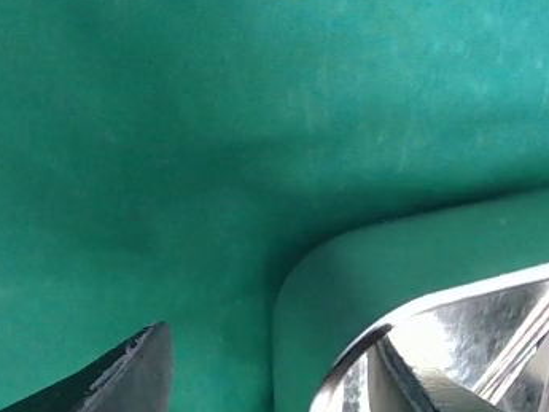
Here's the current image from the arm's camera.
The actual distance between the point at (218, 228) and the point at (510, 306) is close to 10.7 centimeters.
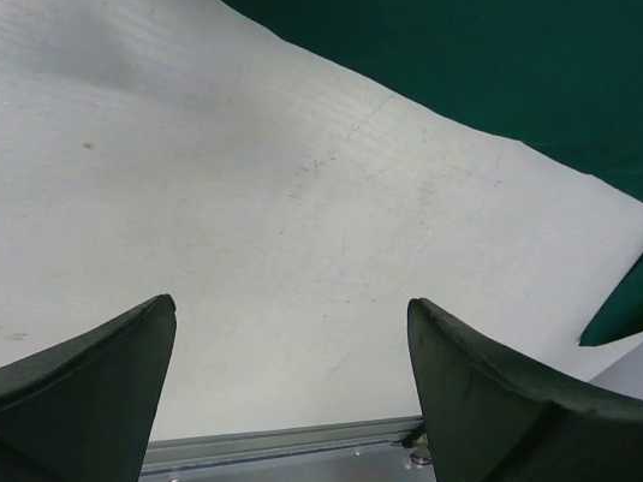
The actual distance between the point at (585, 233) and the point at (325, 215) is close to 25.7 centimeters.
